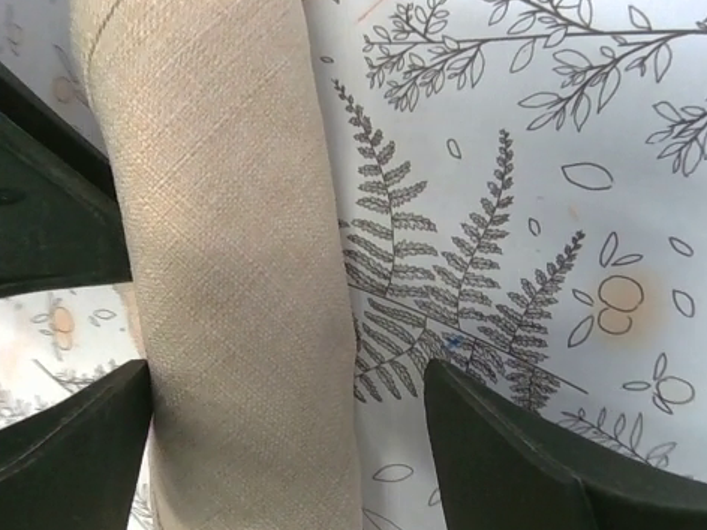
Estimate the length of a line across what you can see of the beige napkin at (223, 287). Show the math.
Actual size ≈ 4.9 cm
Edge pixels: (139, 302), (342, 267)
Size in the image = √((342 − 139)² + (302 − 267)²) = 206 px
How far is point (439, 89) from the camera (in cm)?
13.7
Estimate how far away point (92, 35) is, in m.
0.12
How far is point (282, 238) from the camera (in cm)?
13.1
